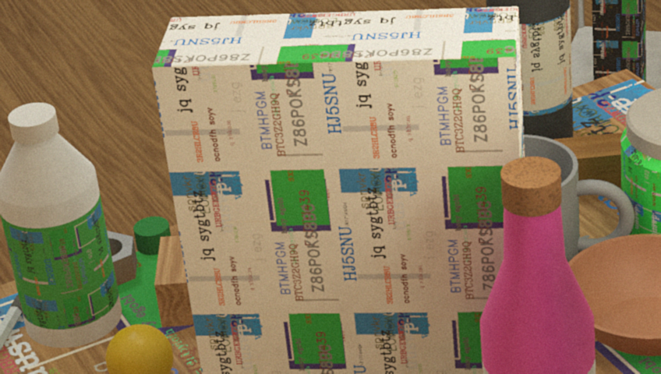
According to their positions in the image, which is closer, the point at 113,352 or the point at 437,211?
the point at 437,211

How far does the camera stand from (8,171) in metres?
1.185

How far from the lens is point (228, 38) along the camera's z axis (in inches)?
38.46

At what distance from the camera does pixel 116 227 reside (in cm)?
268.7

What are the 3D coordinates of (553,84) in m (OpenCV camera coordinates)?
(0.161, -0.074, 1.345)

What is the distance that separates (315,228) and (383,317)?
6.8cm

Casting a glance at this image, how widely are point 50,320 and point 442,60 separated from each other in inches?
15.87

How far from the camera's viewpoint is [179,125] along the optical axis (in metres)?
0.977

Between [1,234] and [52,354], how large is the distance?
4.920ft

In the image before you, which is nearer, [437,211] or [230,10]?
[437,211]

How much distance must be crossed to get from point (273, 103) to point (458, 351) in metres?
0.184

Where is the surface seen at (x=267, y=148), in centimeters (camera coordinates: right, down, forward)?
(-3.3, -2.0, 97.8)

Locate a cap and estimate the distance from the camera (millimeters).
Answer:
[150,234], 1311 millimeters

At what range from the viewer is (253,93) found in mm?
961

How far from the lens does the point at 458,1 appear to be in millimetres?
3194

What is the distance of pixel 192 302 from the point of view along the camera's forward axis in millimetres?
1039

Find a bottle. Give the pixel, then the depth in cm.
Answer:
(56, 234), 118.7 cm

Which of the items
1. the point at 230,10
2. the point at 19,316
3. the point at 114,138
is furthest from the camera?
the point at 230,10

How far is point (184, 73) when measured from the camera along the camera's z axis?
959 millimetres
